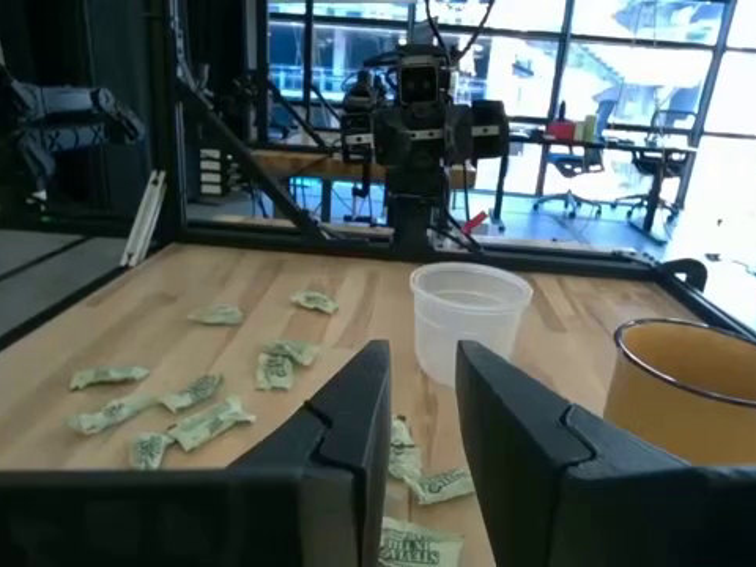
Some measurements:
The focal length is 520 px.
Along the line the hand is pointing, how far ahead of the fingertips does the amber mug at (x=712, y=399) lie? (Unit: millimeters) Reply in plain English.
The approach depth from the fingertips to the amber mug at (x=712, y=399) is about 143 mm.
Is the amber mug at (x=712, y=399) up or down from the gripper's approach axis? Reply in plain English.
In the gripper frame, the vertical direction toward the amber mug at (x=712, y=399) is down.
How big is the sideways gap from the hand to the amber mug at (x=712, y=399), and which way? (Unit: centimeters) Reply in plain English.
The left-right offset of the amber mug at (x=712, y=399) with respect to the end effector is 16.8 cm right.
